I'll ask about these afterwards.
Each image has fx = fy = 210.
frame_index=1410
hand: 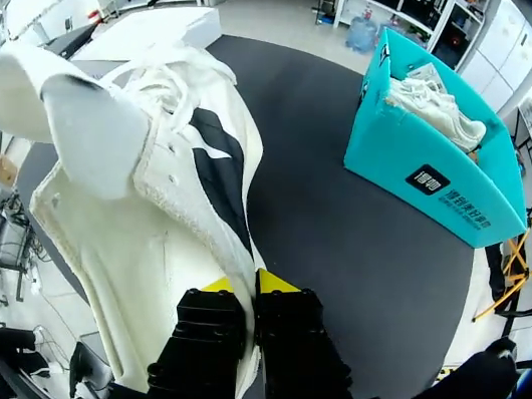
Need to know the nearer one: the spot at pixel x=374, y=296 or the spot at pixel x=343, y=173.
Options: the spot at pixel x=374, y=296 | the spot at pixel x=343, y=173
the spot at pixel x=374, y=296
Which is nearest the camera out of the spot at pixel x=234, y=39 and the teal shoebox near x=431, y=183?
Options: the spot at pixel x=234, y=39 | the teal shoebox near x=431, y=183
the teal shoebox near x=431, y=183
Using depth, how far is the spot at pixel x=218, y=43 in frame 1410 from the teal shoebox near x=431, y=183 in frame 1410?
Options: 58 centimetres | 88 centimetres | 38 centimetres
58 centimetres
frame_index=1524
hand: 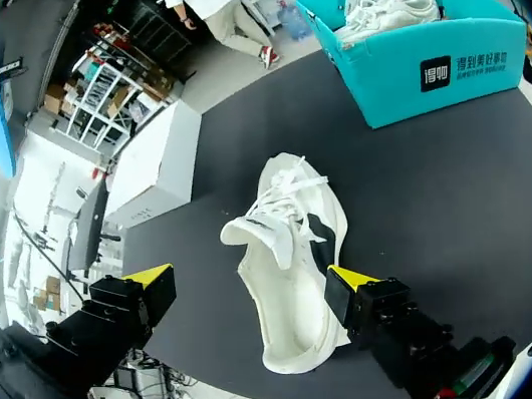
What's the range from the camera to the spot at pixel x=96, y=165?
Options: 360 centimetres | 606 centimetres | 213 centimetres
360 centimetres
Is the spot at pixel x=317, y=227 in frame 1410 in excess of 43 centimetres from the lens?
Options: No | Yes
No
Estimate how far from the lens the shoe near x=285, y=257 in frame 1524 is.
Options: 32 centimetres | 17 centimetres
17 centimetres
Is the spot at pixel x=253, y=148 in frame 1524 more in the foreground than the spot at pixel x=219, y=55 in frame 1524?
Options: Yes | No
Yes
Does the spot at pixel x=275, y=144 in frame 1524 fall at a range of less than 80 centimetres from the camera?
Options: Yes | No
Yes
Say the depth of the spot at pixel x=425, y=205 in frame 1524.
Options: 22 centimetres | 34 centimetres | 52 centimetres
22 centimetres
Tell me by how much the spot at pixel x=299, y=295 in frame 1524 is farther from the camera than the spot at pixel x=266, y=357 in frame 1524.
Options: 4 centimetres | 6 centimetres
6 centimetres
